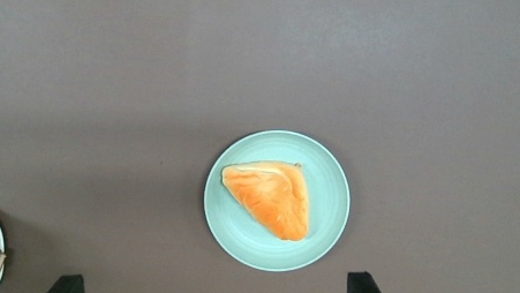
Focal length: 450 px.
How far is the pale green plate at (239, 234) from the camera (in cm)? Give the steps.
Actual size ≈ 20.2 cm
Opposite edges: (204, 200), (348, 200)
Size in pixels = 348 - 204 = 144 px
Distance = focal length · actual size / size in pixels = 450 · 20.2 / 144 = 63.1 cm
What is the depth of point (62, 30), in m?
0.616
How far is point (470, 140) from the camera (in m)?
0.625
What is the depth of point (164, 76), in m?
0.621
